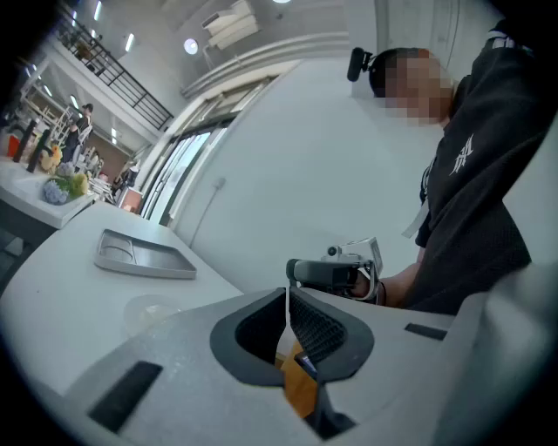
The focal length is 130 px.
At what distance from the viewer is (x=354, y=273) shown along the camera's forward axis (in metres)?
0.17

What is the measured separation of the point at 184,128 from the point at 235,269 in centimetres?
419.2

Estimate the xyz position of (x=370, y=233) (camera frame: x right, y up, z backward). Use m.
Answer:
(0.417, -0.056, -0.551)

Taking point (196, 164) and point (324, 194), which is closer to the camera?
point (324, 194)

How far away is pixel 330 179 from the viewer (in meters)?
0.68

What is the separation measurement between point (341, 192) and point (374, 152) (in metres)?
0.37

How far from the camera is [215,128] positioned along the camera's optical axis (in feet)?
6.18

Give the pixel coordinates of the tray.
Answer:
(144,253)

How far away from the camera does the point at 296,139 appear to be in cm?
85.1

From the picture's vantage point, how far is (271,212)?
0.72 meters

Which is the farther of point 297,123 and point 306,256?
point 297,123

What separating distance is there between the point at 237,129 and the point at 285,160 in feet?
2.58

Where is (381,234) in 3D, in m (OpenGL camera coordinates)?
(0.466, -0.061, -0.534)

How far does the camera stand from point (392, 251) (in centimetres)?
49.5

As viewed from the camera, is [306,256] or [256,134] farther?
[256,134]

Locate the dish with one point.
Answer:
(151, 309)

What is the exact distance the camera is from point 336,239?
22.98 inches

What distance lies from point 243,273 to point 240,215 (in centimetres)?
34.4

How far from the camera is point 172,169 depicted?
209.8 cm
